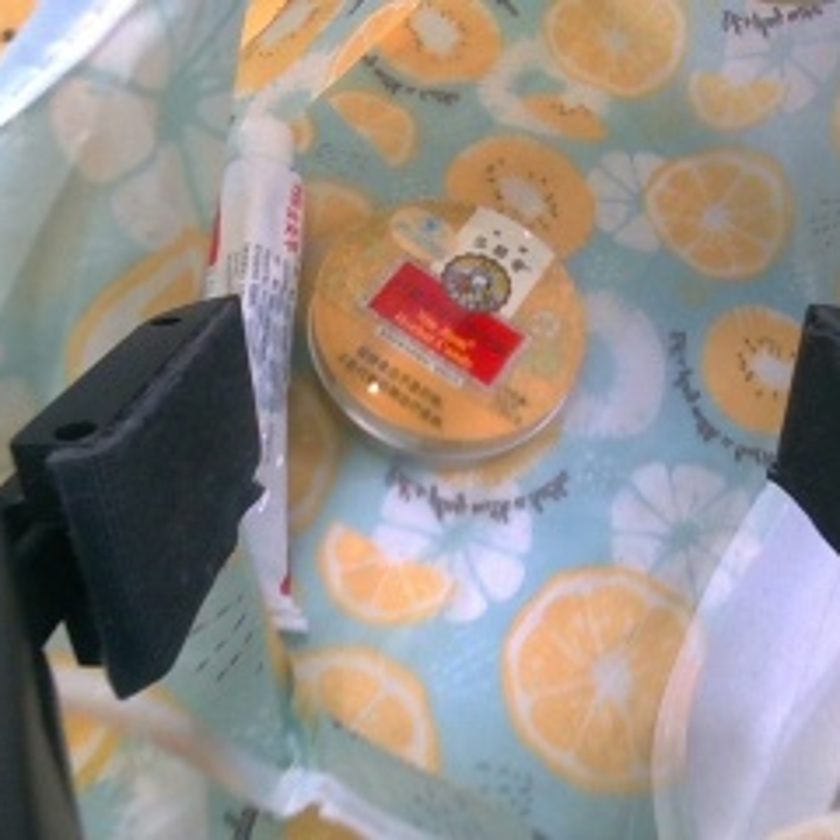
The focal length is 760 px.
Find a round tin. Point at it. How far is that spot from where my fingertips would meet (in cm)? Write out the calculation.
Where the fingertips would meet: pixel (502, 387), depth ≈ 10.8 cm
Round tin: pixel (446, 327), depth ≈ 19.0 cm
Ahead = object depth − fingertip depth = 19.0 − 10.8 = 8.2 cm
Right of the fingertips ≈ -1.0 cm
Down from the fingertips ≈ -1.9 cm
Distance = √(ahead² + right² + down²) = √(8.2² + (-1.0)² + (-1.9)²) = 8.5 cm
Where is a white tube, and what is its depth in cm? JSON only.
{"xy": [257, 264], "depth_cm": 18.9}
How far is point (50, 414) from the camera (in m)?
0.075
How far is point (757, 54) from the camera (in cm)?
25.2
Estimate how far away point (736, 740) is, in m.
0.187
